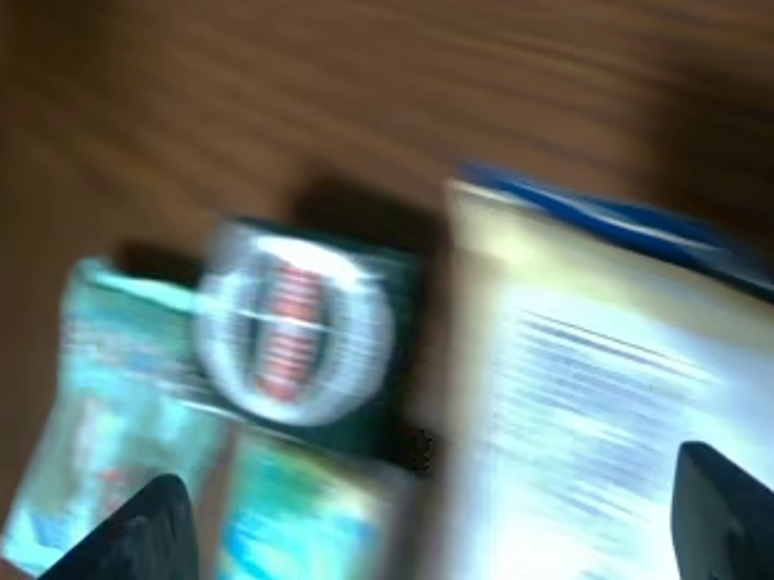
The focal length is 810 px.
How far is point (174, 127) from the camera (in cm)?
30.8
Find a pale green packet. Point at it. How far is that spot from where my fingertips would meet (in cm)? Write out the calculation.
Where the fingertips would meet: at (405, 530), depth ≈ 9.5 cm
Pale green packet: at (125, 435), depth ≈ 26.9 cm
Ahead = object depth - fingertip depth = 26.9 - 9.5 = 17.4 cm
Right of the fingertips ≈ -9.4 cm
Down from the fingertips ≈ 3.2 cm
Distance = sqrt(ahead^2 + right^2 + down^2) = sqrt(17.4^2 + (-9.4)^2 + 3.2^2) = 20.0 cm
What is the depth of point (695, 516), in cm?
8.7
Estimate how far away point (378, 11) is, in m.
0.27
